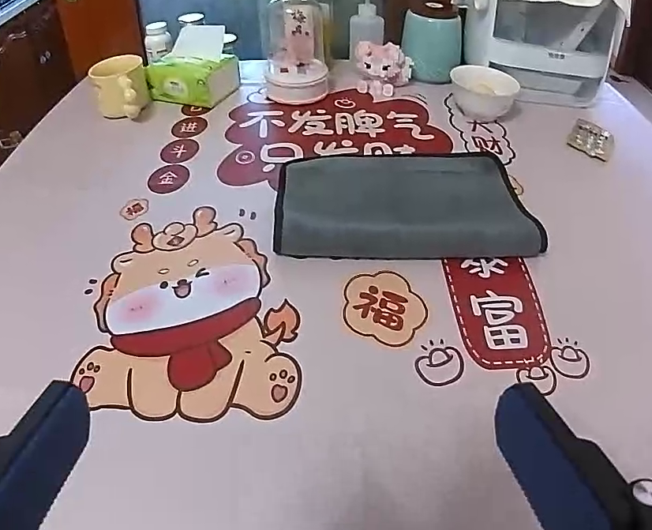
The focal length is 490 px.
The camera sees the surface at (350, 167) at a depth of 24 inches.
The camera sees the surface at (43, 410) at a depth of 3 inches.
Comparing the surface at (236, 241) with the surface at (628, 36), the nearer to the camera is the surface at (236, 241).
